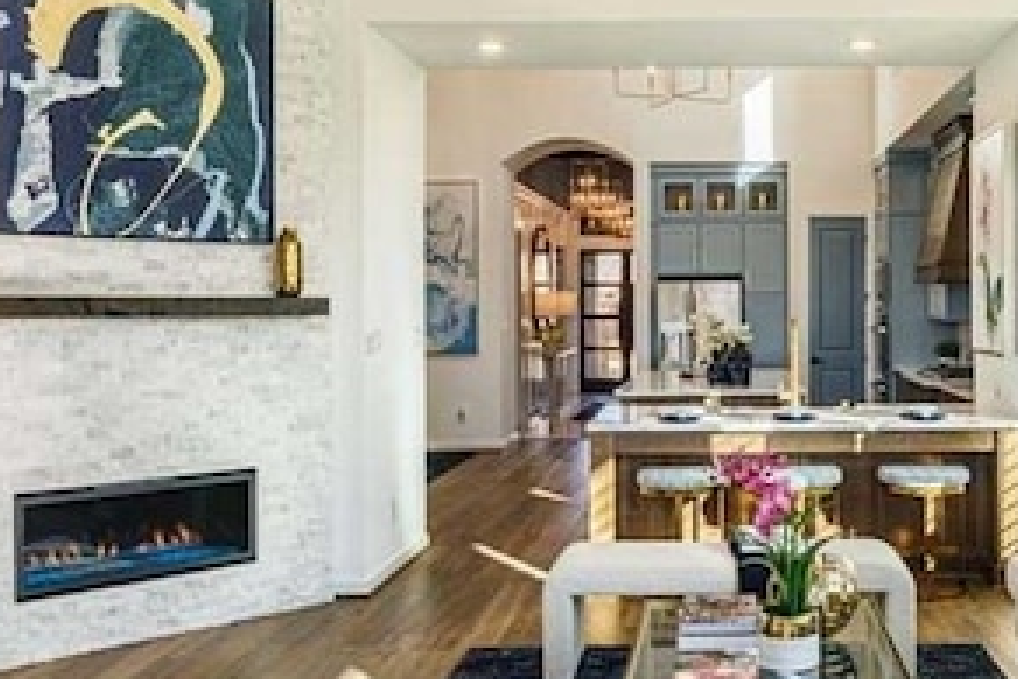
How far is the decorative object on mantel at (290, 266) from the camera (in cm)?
616.4
